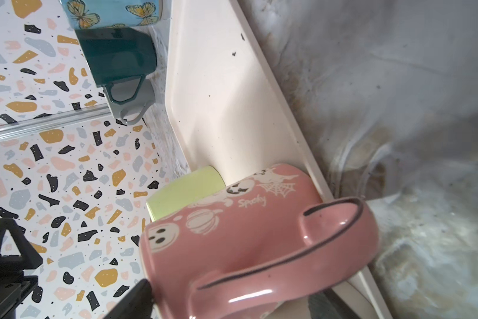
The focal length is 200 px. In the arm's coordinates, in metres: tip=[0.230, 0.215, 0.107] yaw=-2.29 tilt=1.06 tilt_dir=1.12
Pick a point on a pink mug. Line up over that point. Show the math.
Pink mug: pixel (254, 247)
Going straight down, the gripper lands at: (228, 289)
Offset right in the picture ~ -0.006 m, after correcting for the viewing angle (in raw pixels, the point is right of the landing spot)
Offset up in the picture ~ 0.010 m
Picture right, in the arm's axes = (cos(yaw), sin(yaw)) = (cos(-2.29), sin(-2.29)) = (-0.659, -0.752)
Picture up, in the arm's axes = (-sin(yaw), cos(yaw)) = (0.752, -0.659)
Move = offset right * picture right + offset up * picture up = -0.006 * (-0.659, -0.752) + 0.010 * (0.752, -0.659) = (0.011, -0.002) m
Target = tip + move = (0.230, 0.215) + (0.011, -0.002) = (0.241, 0.213) m
Distance to move = sqrt(0.011**2 + (-0.002)**2) = 0.011 m
Lined up before the move (within 0.02 m)? 0.011 < 0.02, so yes
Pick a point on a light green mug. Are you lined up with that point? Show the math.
Light green mug: pixel (197, 185)
Going straight down, the gripper lands at: (228, 289)
Offset right in the picture ~ -0.168 m
Offset up in the picture ~ -0.092 m, after correcting for the viewing angle (in raw pixels, the point is above the landing spot)
Picture right, in the arm's axes = (cos(yaw), sin(yaw)) = (cos(-2.29), sin(-2.29)) = (-0.659, -0.752)
Picture up, in the arm's axes = (-sin(yaw), cos(yaw)) = (0.752, -0.659)
Move = offset right * picture right + offset up * picture up = -0.168 * (-0.659, -0.752) + (-0.092) * (0.752, -0.659) = (0.042, 0.187) m
Target = tip + move = (0.230, 0.215) + (0.042, 0.187) = (0.272, 0.402) m
Distance to move = sqrt(0.042**2 + 0.187**2) = 0.192 m
Lined up (within 0.02 m)? 0.192 >= 0.02, so no
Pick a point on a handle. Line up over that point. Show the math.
Handle: pixel (269, 279)
Going straight down, the gripper lands at: (228, 289)
Offset right in the picture ~ 0.013 m
Offset up in the picture ~ 0.026 m
Picture right, in the arm's axes = (cos(yaw), sin(yaw)) = (cos(-2.29), sin(-2.29)) = (-0.659, -0.752)
Picture up, in the arm's axes = (-sin(yaw), cos(yaw)) = (0.752, -0.659)
Move = offset right * picture right + offset up * picture up = 0.013 * (-0.659, -0.752) + 0.026 * (0.752, -0.659) = (0.011, -0.027) m
Target = tip + move = (0.230, 0.215) + (0.011, -0.027) = (0.241, 0.188) m
Distance to move = sqrt(0.011**2 + (-0.027)**2) = 0.029 m
Lined up before the move (within 0.02 m)? 0.029 >= 0.02, so no
